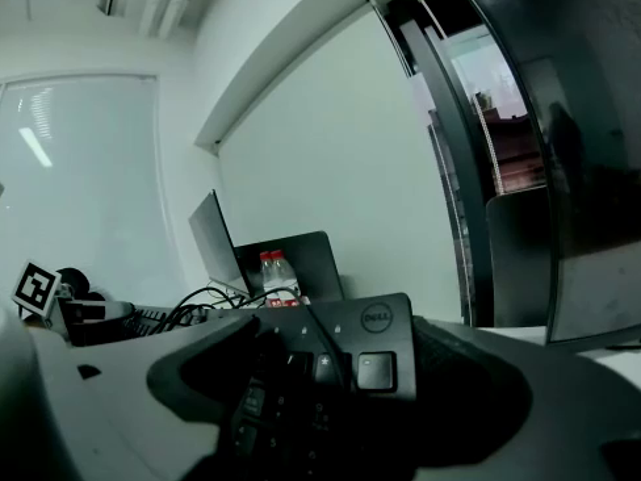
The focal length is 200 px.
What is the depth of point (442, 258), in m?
0.513
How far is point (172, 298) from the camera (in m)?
0.917
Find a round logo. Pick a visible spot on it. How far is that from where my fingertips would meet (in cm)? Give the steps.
Where the fingertips would meet: at (322, 312), depth ≈ 10.7 cm
Round logo: at (376, 317), depth ≈ 9.4 cm
Forward = object depth − fingertip depth = 9.4 − 10.7 = -1.3 cm
Right of the fingertips ≈ 2.8 cm
Down from the fingertips ≈ -0.3 cm
Straight-line distance = √(forward² + right² + down²) = √((-1.3)² + 2.8² + (-0.3)²) = 3.1 cm
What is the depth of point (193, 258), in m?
1.047
